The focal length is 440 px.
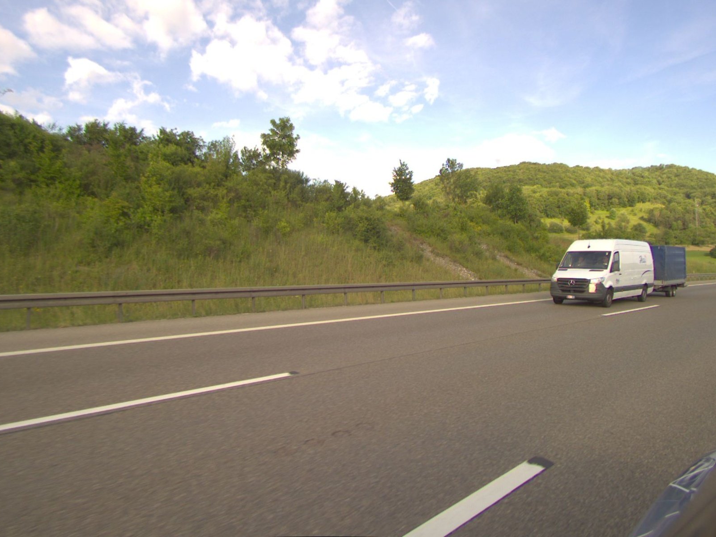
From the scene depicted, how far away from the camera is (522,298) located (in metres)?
19.3

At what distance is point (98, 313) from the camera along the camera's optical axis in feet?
42.0

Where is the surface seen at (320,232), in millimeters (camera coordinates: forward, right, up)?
(27415, -2354, 2144)

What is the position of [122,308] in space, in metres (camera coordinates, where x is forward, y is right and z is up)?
(11.68, -6.42, -1.04)

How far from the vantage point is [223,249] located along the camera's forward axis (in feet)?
66.7

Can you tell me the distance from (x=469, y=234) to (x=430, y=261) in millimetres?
10734

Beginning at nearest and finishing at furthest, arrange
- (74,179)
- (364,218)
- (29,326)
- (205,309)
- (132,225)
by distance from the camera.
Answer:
(29,326) → (205,309) → (132,225) → (74,179) → (364,218)

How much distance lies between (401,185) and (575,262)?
25.8 metres

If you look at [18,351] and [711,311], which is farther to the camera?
[711,311]

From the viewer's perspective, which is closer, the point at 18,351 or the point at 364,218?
the point at 18,351

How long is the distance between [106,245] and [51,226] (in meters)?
3.23

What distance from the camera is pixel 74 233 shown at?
17343 millimetres

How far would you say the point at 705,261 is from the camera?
78.6 meters

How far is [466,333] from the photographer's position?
974cm

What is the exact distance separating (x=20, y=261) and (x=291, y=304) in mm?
9326

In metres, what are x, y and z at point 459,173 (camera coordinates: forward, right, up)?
(76.79, 17.15, 15.56)

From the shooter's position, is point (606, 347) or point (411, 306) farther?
point (411, 306)

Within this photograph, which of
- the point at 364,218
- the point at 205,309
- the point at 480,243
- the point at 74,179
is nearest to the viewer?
the point at 205,309

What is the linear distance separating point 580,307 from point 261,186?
17.8m

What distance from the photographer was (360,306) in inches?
597

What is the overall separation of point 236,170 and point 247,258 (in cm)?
1127

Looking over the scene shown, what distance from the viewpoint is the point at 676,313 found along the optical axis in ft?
47.1

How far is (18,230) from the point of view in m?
15.2
